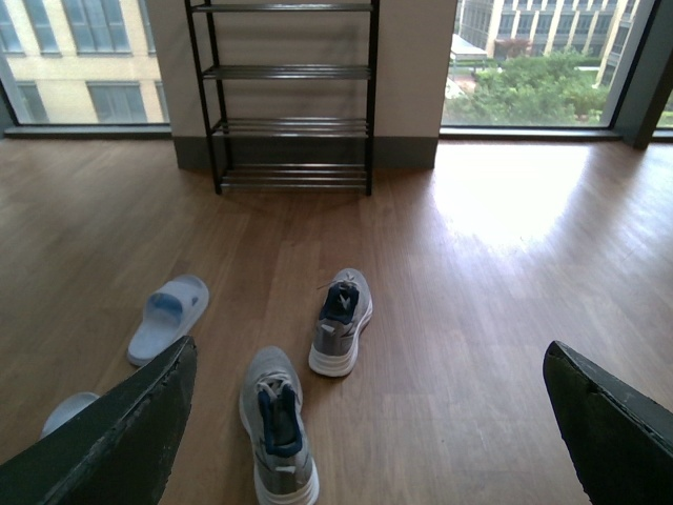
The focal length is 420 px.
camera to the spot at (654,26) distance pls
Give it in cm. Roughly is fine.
It's roughly 157 centimeters from the lens.
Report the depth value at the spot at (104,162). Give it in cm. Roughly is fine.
Close to 153 centimeters.
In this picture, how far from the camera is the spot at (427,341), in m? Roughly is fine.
It's 0.79 meters away.
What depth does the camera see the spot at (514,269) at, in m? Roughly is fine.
Depth: 0.98 meters.
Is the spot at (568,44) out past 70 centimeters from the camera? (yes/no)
yes
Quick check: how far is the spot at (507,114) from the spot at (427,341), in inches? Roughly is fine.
roughly 57 inches
